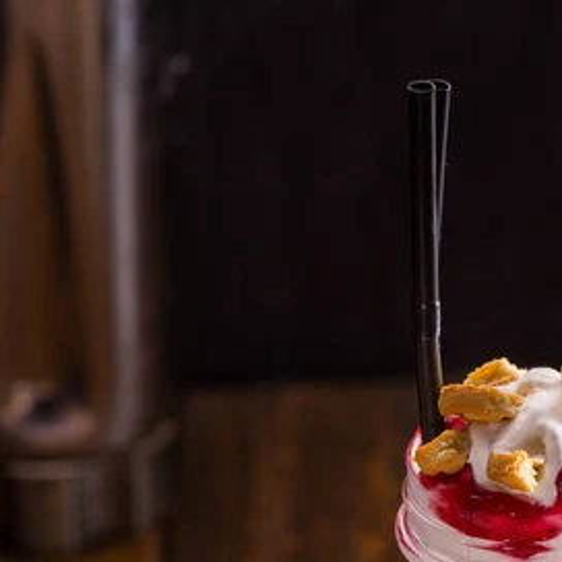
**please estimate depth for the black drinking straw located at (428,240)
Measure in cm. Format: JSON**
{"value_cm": 64.7}

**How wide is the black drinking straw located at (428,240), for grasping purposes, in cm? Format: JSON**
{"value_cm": 0.4}

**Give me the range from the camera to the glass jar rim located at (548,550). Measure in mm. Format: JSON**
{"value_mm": 643}

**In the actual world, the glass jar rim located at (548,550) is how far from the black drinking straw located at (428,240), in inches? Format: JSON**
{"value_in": 2.6}

